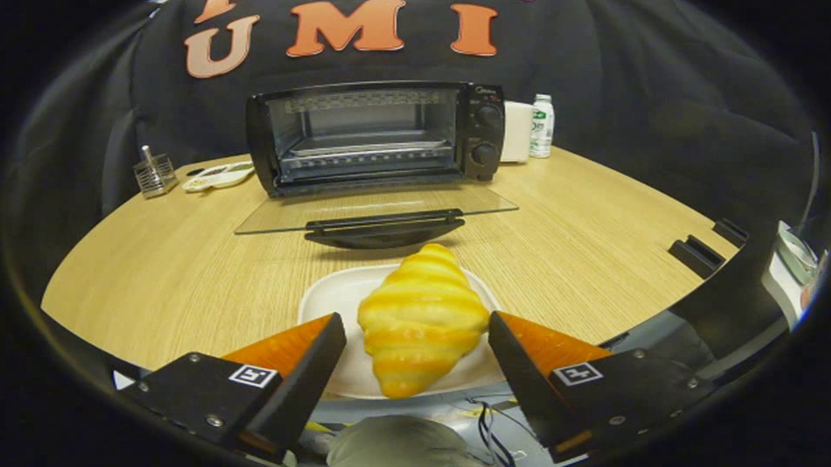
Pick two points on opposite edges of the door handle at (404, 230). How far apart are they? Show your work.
Actual size ≈ 15.0 cm
Opposite edges: (306, 239), (463, 225)
Size in the image = sqrt((463 - 306)^2 + (239 - 225)^2) = 158 px
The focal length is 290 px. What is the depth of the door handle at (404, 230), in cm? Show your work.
Distance = focal length * actual size / size in the image = 290 * 15.0 / 158 = 27.5 cm
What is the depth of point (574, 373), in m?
0.07
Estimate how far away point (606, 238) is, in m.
0.32
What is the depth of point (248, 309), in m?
0.20
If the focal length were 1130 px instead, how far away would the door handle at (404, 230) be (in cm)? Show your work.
Distance = focal length * actual size / size in the image = 1130 * 15.0 / 158 = 107.3 cm
